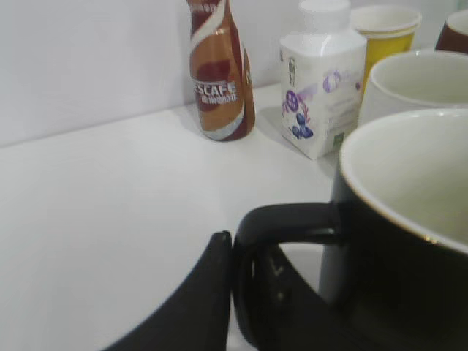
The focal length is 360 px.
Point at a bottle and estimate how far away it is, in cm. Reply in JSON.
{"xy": [220, 65], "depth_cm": 30.9}
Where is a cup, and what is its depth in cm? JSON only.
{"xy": [392, 226], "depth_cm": 7.9}
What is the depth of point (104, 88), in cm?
38.9
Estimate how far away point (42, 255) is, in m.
0.26
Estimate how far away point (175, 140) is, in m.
0.36
